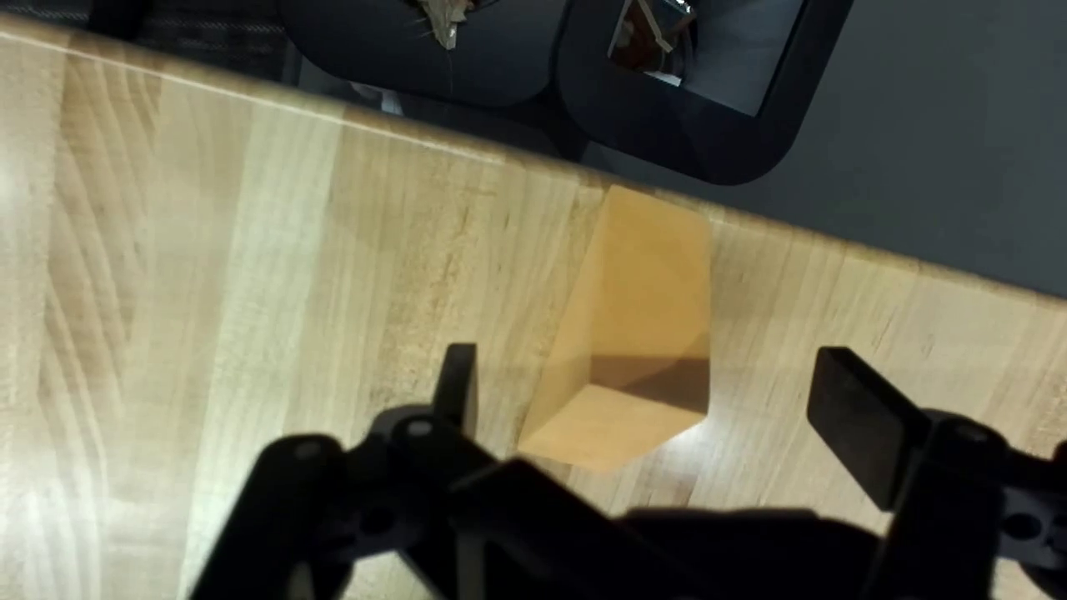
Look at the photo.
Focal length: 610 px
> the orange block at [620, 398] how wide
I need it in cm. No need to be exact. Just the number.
5
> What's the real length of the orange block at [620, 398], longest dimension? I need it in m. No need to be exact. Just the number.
0.10
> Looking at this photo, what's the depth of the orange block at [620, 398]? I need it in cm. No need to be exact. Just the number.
17
